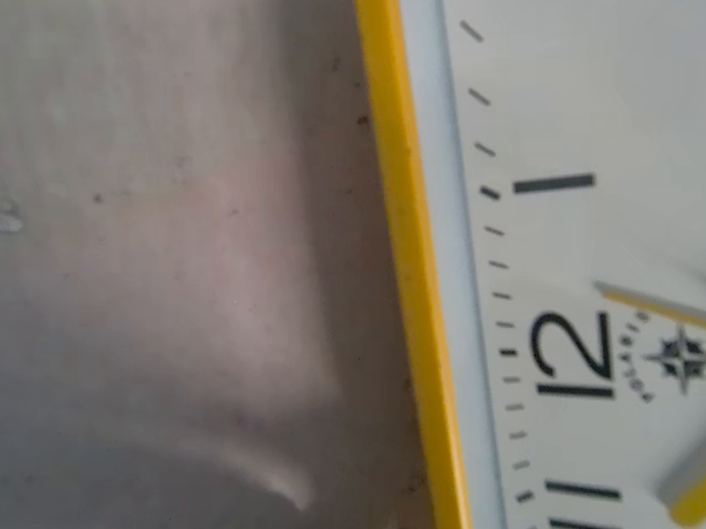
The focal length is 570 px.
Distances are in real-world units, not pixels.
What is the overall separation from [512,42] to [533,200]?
0.067 ft

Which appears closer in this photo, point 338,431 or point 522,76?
point 522,76

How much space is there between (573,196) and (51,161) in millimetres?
69

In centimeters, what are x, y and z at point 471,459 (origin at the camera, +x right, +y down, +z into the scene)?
(1.9, 2.8, 9.2)

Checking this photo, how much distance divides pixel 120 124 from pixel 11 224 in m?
0.018

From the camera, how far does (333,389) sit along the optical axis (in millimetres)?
94

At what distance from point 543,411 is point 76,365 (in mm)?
67

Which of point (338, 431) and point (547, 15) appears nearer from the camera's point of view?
point (547, 15)

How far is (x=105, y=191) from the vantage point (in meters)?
0.075

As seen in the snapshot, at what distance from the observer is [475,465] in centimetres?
9.2

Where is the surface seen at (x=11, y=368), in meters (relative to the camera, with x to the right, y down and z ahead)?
(-0.043, 0.012, 0.073)

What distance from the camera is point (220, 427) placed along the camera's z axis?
0.086m

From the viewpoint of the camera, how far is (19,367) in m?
0.074

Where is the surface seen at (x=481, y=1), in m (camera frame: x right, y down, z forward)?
(0.017, -0.032, 0.071)

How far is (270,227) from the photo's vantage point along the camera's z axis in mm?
85

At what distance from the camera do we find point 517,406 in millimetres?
88

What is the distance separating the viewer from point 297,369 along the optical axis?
9.0cm

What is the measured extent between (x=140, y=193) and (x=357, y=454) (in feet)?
0.175

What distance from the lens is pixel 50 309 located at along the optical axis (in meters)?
0.074
